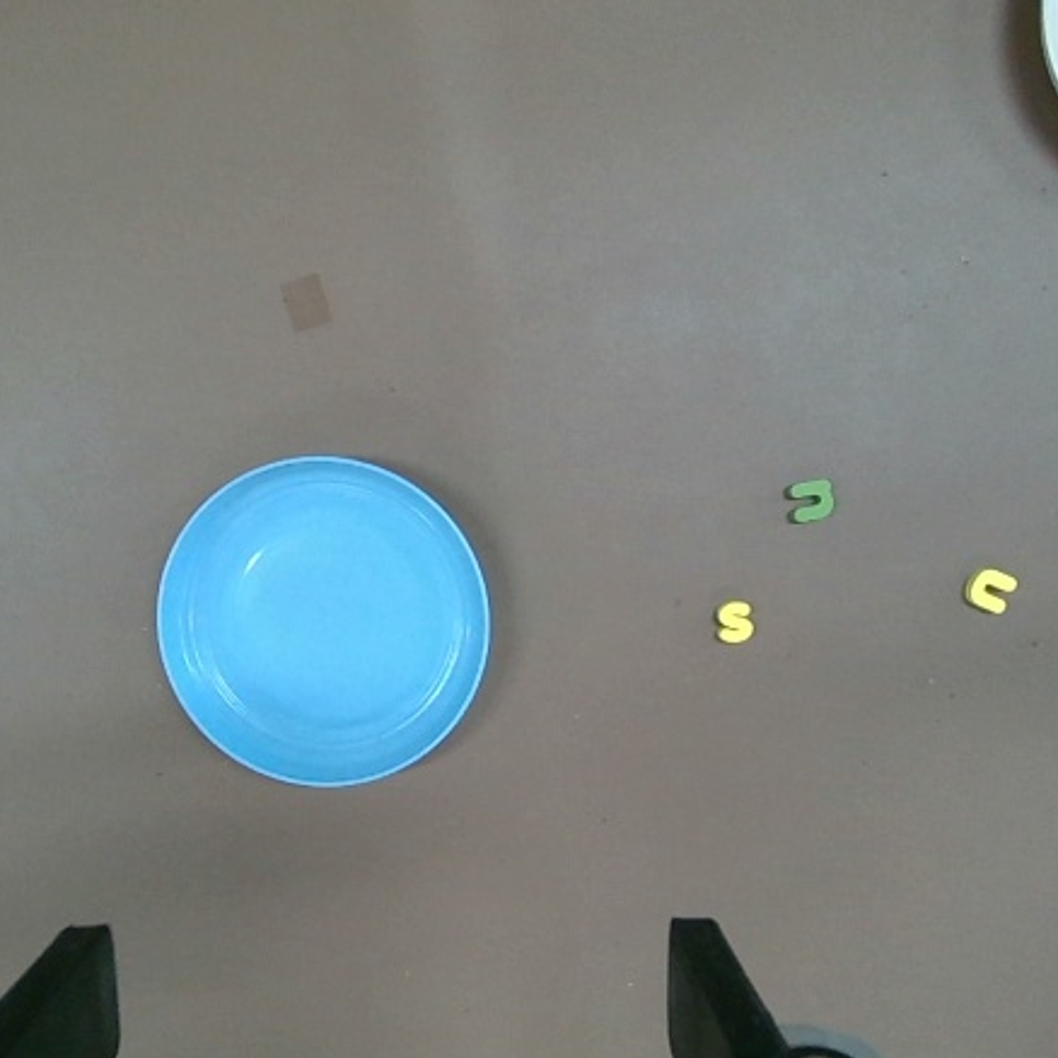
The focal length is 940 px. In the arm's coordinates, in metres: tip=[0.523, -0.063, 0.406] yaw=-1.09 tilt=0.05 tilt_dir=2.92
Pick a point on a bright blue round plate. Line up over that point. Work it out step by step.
Bright blue round plate: pixel (322, 590)
Going straight down, the gripper lands at: (463, 607)
Error right in the picture ≈ -0.086 m
Error up in the picture ≈ 0.011 m
Picture right, in the arm's axes = (cos(yaw), sin(yaw)) = (cos(-1.09), sin(-1.09)) = (0.462, -0.887)
Picture up, in the arm's axes = (-sin(yaw), cos(yaw)) = (0.887, 0.462)
Move = error right · picture right + error up · picture up = -0.086 · (0.462, -0.887) + 0.011 · (0.887, 0.462) = (-0.030, 0.081) m
Target = tip + move = (0.523, -0.063) + (-0.030, 0.081) = (0.493, 0.018) m
Distance to move = √((-0.030)² + 0.081²) = 0.086 m
Lined up to begin with (within 0.02 m)? 0.086 ≥ 0.02, so no
